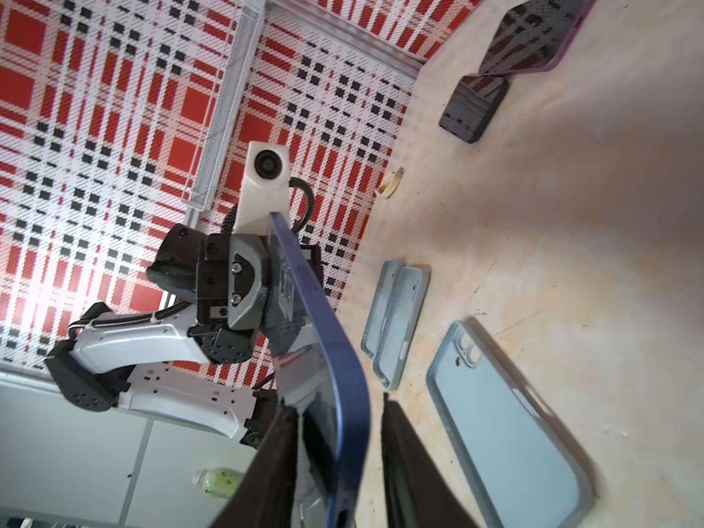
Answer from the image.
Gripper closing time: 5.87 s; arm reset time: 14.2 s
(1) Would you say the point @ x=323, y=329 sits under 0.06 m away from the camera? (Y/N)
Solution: N
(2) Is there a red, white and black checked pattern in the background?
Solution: Yes, there is.
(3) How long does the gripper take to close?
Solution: The gripper takes 5.87 s to close.
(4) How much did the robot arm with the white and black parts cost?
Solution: Can't tell from the photo.
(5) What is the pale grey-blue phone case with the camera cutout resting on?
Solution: It is resting on the pale beige tabletop.
